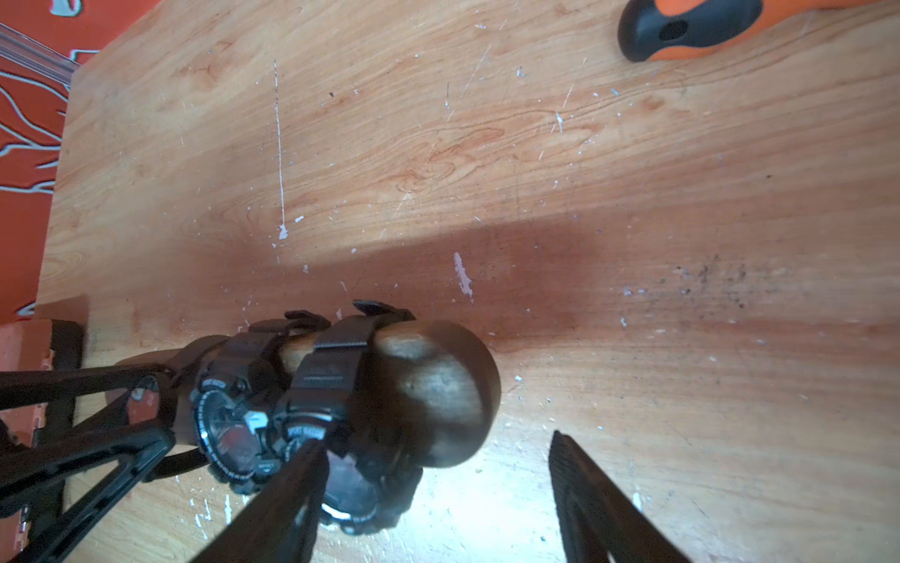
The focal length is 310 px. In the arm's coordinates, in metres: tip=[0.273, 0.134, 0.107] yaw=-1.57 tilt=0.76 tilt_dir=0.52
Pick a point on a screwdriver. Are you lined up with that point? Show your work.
Screwdriver: pixel (670, 30)
Spot straight below the gripper: (458, 441)
Error right in the picture ≈ 0.086 m
Error up in the picture ≈ 0.166 m
Picture right, in the arm's axes = (cos(yaw), sin(yaw)) = (cos(-1.57), sin(-1.57)) = (0.001, -1.000)
Picture up, in the arm's axes = (-sin(yaw), cos(yaw)) = (1.000, 0.001)
Move = error right × picture right + error up × picture up = 0.086 × (0.001, -1.000) + 0.166 × (1.000, 0.001) = (0.166, -0.086) m
Target = tip + move = (0.273, 0.134) + (0.166, -0.086) = (0.439, 0.048) m
Length of the move = √(0.166² + (-0.086)²) = 0.187 m
Lined up (within 0.02 m)? 0.187 ≥ 0.02, so no
